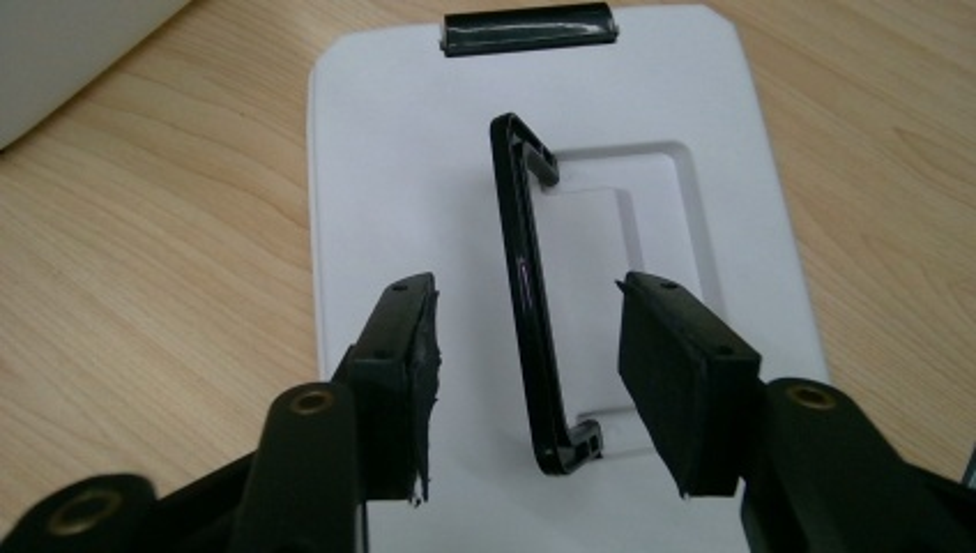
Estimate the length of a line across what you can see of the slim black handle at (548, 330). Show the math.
Actual span ≈ 10.4 cm
Edge pixels: (514, 115), (572, 472)
Span in pixels = √((572 − 514)² + (472 − 115)²) = 362 px
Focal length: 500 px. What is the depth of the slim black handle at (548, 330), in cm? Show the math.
Depth = focal length × actual span ÷ span in pixels = 500 × 10.4 ÷ 362 = 14.4 cm
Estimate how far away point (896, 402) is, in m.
0.197
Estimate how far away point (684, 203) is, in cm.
18.8
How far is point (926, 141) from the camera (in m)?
0.221
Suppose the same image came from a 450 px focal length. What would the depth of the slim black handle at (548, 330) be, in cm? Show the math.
Depth = focal length × actual span ÷ span in pixels = 450 × 10.4 ÷ 362 = 12.9 cm
